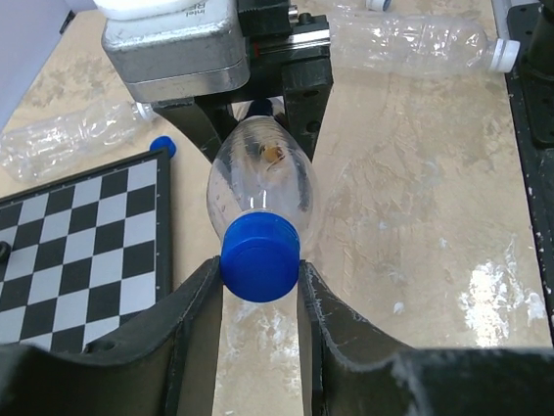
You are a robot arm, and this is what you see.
With x increasing rightward in the image, would sorting the list [the bottle located at 42,151, the round blue plastic screw cap located at 163,141] by ascending x leave it unchanged? -> yes
Which side of the bottle located at 42,151 do I nudge, right or left, so it ends up closer to the middle of the image? -> left
Measuring the gap starting at the round blue plastic screw cap located at 163,141 and ending at the gripper, which direction would the ruler point, from the camera's view, left or right? -> right
